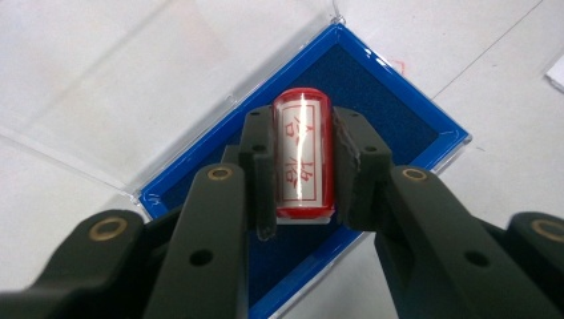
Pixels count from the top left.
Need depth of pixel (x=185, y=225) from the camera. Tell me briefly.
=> 6.1 cm or so.
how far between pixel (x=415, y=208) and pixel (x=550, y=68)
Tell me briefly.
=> About 13.6 cm, straight-line.
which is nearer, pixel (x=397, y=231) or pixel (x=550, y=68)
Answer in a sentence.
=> The nearer one is pixel (x=397, y=231).
